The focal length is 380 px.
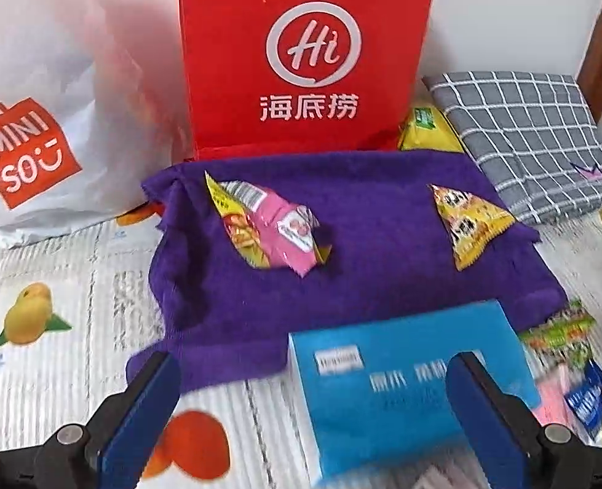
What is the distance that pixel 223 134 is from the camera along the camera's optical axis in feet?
1.15

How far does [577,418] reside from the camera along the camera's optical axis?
0.23 metres

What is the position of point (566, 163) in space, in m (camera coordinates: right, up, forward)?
(0.377, 0.119, 0.436)

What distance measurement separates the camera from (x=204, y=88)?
30.7cm

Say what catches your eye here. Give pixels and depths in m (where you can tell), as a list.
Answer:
- yellow triangular snack packet [468,221]: 0.324 m
- blue rectangular tissue pack [395,391]: 0.196 m
- fruit-print white cover [43,355]: 0.247 m
- white plastic shopping bag [7,73]
- pink-and-yellow snack packet [269,228]: 0.265 m
- purple fleece cloth [370,258]: 0.336 m

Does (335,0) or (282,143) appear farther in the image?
(282,143)

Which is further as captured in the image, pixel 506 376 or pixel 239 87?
pixel 239 87

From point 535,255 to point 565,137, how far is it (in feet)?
0.97

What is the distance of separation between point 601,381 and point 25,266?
0.55 metres

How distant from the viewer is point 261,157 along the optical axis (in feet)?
1.22

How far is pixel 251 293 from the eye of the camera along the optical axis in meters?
0.30

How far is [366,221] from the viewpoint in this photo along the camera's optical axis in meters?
0.37

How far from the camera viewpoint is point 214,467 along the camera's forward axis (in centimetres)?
21.0

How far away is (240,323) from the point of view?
0.923 feet

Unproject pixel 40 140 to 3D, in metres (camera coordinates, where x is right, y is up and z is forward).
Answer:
(-0.219, 0.088, 0.254)

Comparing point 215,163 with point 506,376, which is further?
point 215,163

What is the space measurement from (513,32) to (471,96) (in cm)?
16.3

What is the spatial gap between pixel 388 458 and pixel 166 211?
0.26 meters
